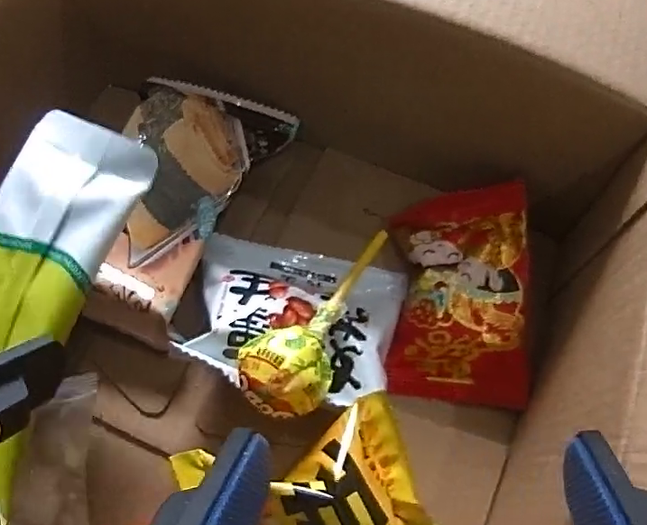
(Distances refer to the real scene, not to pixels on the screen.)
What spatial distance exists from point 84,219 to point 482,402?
0.145 m

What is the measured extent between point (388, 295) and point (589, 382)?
84 millimetres

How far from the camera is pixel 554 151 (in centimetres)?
17.5

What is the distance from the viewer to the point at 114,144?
0.159m

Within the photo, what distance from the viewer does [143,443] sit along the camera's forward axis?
185 millimetres

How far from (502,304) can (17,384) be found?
152mm

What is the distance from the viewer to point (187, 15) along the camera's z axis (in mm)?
192

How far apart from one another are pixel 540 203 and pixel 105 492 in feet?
0.640

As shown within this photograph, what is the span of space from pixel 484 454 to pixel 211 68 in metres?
0.181

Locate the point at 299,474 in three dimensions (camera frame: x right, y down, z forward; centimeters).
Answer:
(-0.8, 5.9, 14.9)

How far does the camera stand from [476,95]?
0.562 ft

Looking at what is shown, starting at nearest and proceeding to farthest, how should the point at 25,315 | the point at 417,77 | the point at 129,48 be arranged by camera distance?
the point at 25,315
the point at 417,77
the point at 129,48

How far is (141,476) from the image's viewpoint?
18.0 centimetres

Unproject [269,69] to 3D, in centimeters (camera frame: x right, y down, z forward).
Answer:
(-2.2, -7.3, 20.2)

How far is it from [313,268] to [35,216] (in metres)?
0.101

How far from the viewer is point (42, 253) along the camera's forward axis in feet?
0.484

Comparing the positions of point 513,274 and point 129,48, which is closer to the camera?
point 513,274

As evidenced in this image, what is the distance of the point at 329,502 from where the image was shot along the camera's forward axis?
0.140 metres

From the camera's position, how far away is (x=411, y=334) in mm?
189

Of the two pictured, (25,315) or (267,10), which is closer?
(25,315)

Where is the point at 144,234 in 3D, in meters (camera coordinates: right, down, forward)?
(-0.064, -0.010, 0.190)

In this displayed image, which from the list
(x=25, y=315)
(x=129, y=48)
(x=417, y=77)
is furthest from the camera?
(x=129, y=48)
